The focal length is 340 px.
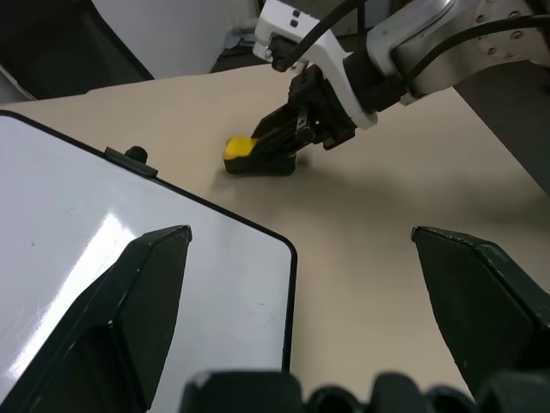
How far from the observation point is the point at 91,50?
0.85 metres

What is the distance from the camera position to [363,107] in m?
0.25

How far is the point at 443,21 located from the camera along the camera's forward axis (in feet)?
0.69

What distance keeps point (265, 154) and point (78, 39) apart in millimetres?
783

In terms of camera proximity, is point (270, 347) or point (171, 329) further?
point (270, 347)

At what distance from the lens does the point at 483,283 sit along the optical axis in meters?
0.07

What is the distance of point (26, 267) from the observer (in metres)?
0.15

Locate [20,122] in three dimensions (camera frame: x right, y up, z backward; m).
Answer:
(-0.153, 0.051, -0.201)

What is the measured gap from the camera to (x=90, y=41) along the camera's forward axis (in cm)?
85.2

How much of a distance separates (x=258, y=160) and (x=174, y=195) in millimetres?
119

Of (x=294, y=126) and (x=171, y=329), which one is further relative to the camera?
(x=294, y=126)

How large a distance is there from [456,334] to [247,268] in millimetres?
147

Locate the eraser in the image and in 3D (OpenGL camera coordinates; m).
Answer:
(240, 151), at (-0.034, 0.055, -0.329)

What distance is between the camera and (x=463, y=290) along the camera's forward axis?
7.7cm

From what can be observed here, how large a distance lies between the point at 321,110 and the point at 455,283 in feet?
0.70

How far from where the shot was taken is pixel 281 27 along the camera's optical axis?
21.9 centimetres

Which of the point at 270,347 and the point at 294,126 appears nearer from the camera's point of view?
the point at 270,347

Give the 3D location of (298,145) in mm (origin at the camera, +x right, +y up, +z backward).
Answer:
(21, 55, -302)
